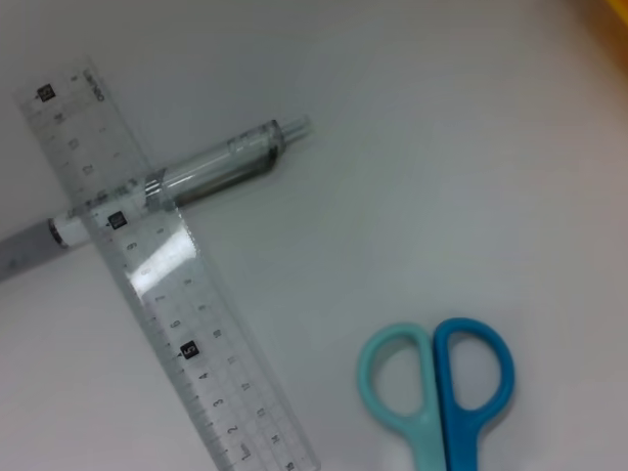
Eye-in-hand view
Depth estimate for the spot at pixel (541, 204), please.
A. 130 mm
B. 222 mm
Answer: B. 222 mm
Is the spot at pixel (376, 387) out past 90 mm from the camera?
A. No
B. Yes
Answer: B. Yes
Estimate the camera's range to the spot at pixel (212, 101).
A. 129 mm
B. 229 mm
Answer: B. 229 mm
Find the depth of the spot at pixel (159, 417).
A. 209 mm
B. 296 mm
Answer: A. 209 mm
Could you estimate how far the spot at pixel (174, 44) is from the camera?
A. 506 mm
B. 233 mm
C. 158 mm
D. 343 mm
Answer: B. 233 mm
Would you say the spot at pixel (103, 78) sits under 500 mm away from the camera?
A. No
B. Yes
Answer: B. Yes
What is the distance between the camera and the spot at pixel (402, 276)?
A. 133 mm
B. 217 mm
C. 81 mm
D. 49 mm
Answer: B. 217 mm
how far between the spot at pixel (376, 387) and the spot at pixel (159, 417)
A. 149 mm
B. 74 mm
Answer: B. 74 mm
